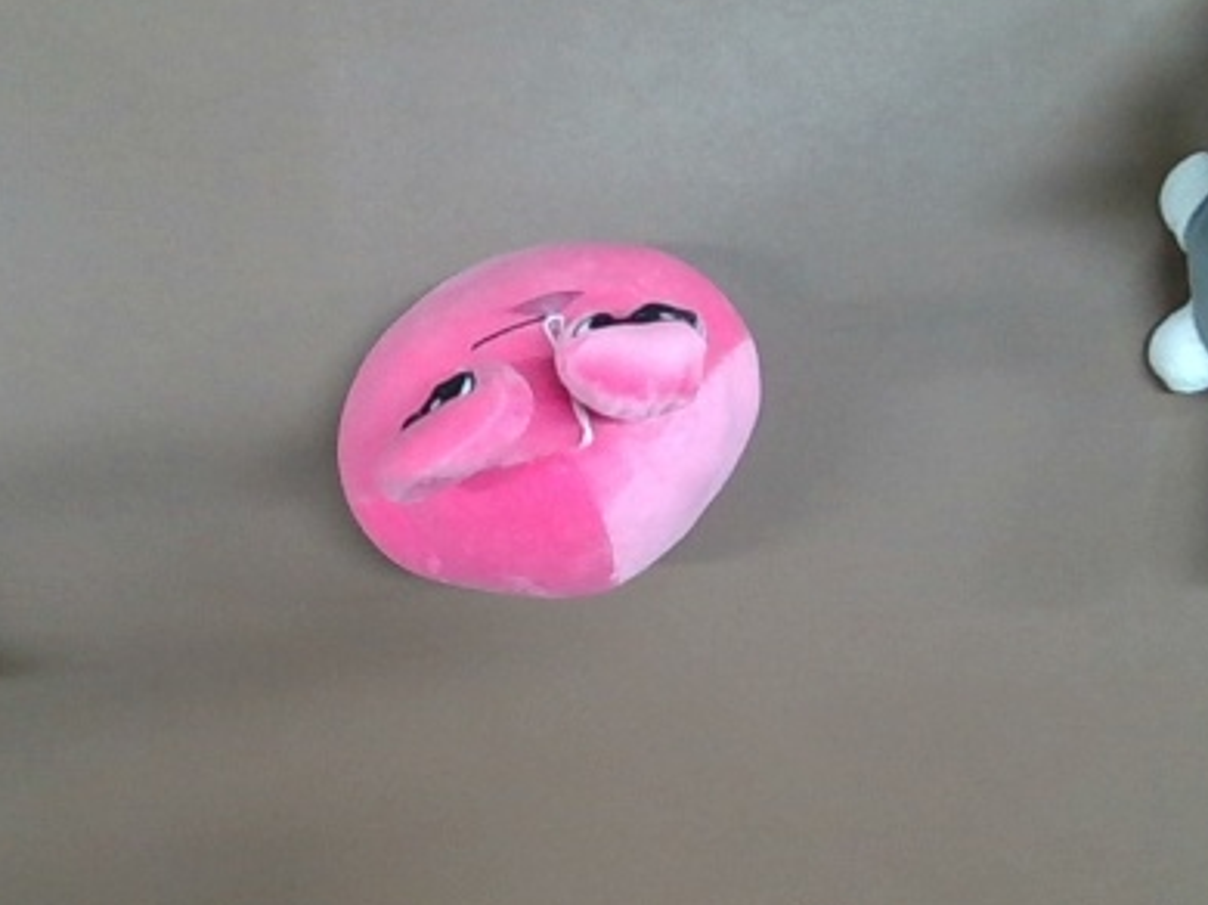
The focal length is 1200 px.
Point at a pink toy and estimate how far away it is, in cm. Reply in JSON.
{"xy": [543, 426], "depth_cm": 43.8}
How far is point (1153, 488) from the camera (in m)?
0.599
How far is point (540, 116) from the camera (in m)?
0.569
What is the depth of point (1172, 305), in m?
0.579
